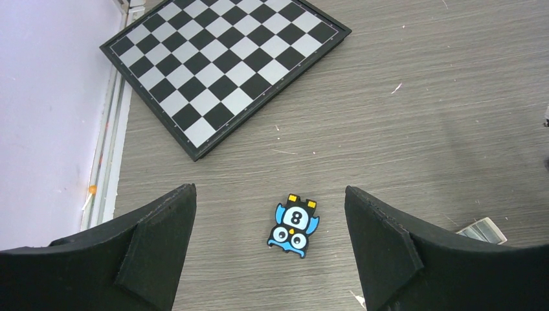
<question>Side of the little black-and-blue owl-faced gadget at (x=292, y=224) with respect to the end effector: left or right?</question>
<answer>Right.</answer>
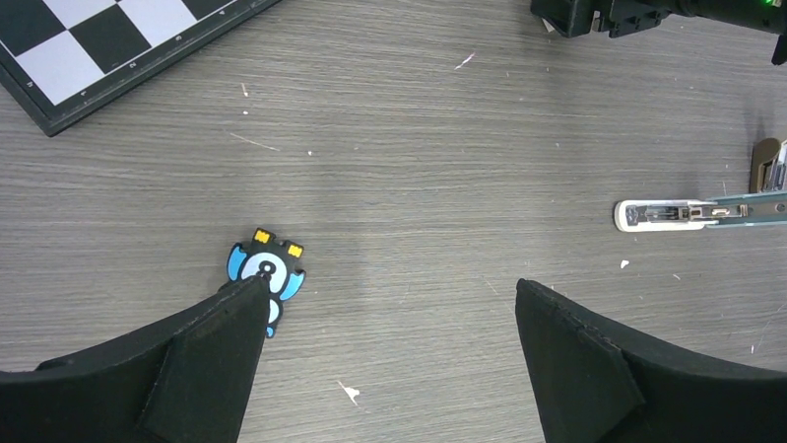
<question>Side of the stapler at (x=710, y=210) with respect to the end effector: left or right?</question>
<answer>Right.</answer>
